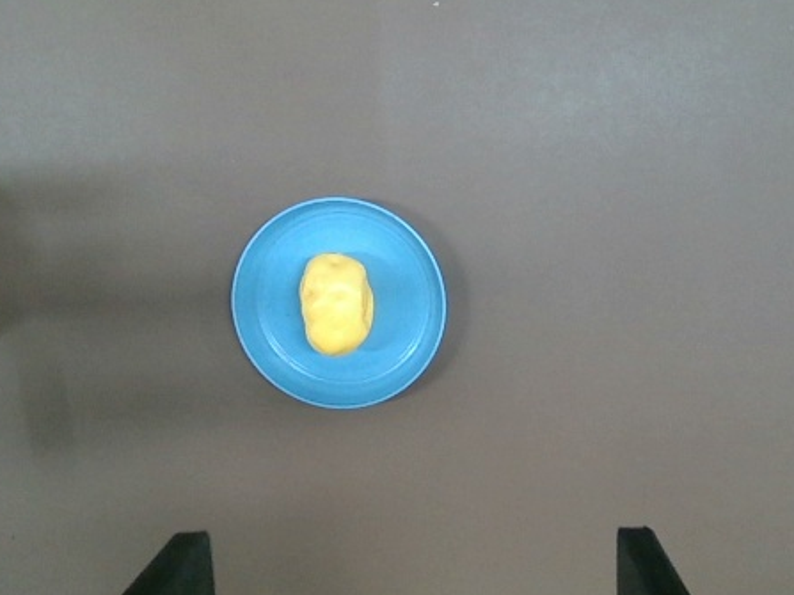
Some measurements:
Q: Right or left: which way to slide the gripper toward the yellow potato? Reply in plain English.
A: It's left for the yellow potato.
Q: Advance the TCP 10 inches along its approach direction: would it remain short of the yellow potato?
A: yes
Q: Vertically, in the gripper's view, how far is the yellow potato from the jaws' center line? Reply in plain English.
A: Offset is 0.2 inches up.
